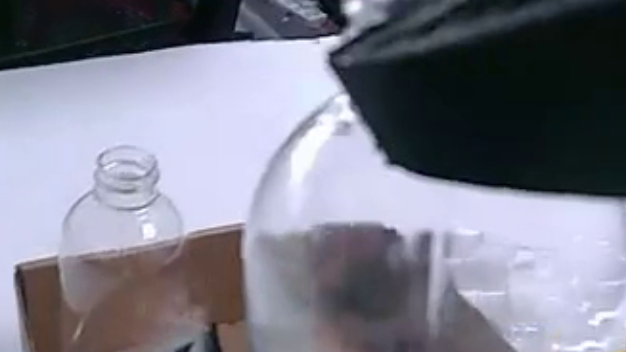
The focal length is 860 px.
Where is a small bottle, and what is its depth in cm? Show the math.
Position in the image: (121, 243)
Edges: (60, 278), (180, 254)
Span in pixels = √((180 − 60)² + (278 − 254)²) = 122 px
Actual span ≈ 3.8 cm
Depth = focal length × actual span ÷ span in pixels = 860 × 3.8 ÷ 122 = 26.8 cm
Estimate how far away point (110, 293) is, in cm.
27.3
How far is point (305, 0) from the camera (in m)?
2.50
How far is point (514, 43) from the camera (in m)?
0.06
